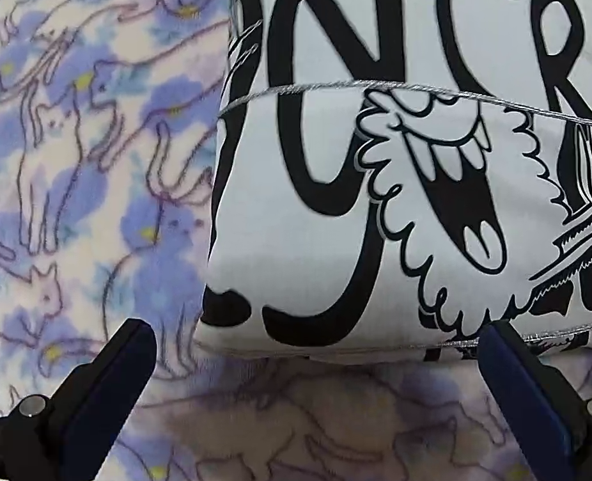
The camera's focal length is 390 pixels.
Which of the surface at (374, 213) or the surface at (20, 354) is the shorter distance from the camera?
surface at (374, 213)
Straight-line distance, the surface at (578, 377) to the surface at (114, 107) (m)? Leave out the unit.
0.362
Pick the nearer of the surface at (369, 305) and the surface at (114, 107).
surface at (369, 305)
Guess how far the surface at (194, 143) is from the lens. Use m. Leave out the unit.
0.237
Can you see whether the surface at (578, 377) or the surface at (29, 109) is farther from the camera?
surface at (29, 109)
